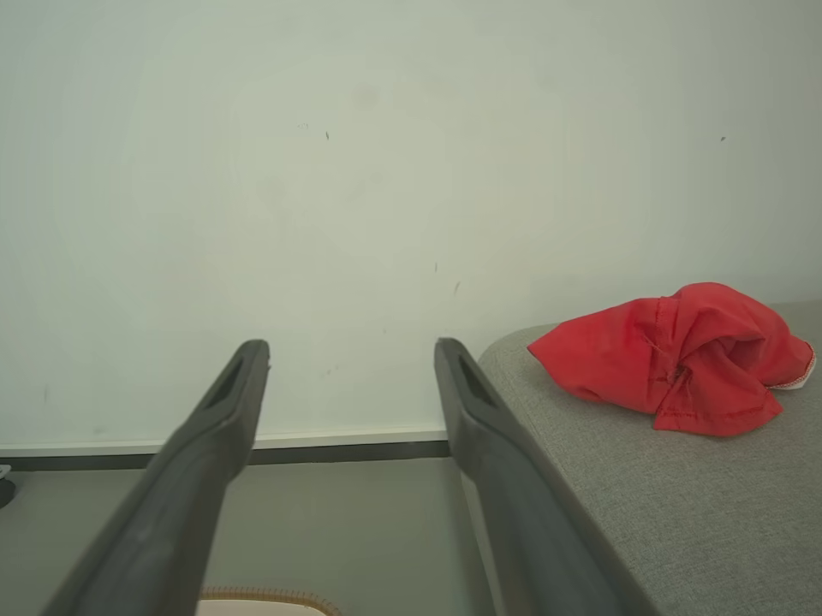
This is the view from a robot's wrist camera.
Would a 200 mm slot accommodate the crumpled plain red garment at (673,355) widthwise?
Yep.

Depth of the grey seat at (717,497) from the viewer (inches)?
Approx. 10.5 in.

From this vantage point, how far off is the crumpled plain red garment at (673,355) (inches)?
Approx. 12.3 in.

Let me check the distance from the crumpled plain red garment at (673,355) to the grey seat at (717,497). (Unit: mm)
Approx. 104 mm.

